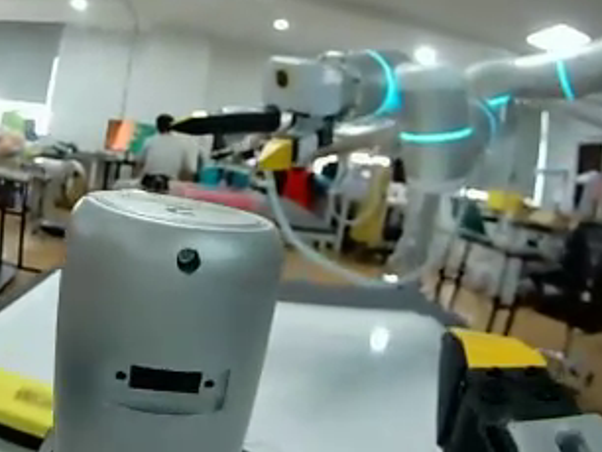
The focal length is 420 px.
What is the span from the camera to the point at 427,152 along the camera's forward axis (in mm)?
538

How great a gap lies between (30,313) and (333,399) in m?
0.339

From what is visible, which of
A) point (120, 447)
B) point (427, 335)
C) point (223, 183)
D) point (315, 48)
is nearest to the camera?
point (120, 447)

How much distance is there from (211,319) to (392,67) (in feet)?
1.863

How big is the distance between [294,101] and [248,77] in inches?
169.17

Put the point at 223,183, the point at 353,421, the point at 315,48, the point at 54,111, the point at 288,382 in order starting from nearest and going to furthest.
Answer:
the point at 353,421 → the point at 288,382 → the point at 223,183 → the point at 54,111 → the point at 315,48

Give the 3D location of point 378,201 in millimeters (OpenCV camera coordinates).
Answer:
(798, -231, 4225)

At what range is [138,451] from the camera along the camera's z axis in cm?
7.3

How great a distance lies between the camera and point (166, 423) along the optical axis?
74 millimetres

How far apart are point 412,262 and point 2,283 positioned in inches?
93.11

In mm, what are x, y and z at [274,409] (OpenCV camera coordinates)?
(-16, 166, 351)

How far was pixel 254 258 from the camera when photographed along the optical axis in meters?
0.079

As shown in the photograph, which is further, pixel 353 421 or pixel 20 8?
pixel 20 8

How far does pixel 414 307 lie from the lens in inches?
28.68

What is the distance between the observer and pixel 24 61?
3778mm

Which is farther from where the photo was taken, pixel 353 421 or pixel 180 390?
pixel 353 421

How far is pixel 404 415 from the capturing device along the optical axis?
36.8 centimetres

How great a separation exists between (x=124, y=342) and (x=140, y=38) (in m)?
4.870

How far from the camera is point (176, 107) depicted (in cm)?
429.5

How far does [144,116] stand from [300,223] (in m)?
3.296

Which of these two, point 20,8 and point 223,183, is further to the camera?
point 20,8

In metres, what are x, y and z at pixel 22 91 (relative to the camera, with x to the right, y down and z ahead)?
(-3.165, -1.496, 3.825)

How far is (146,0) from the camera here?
3.622 m
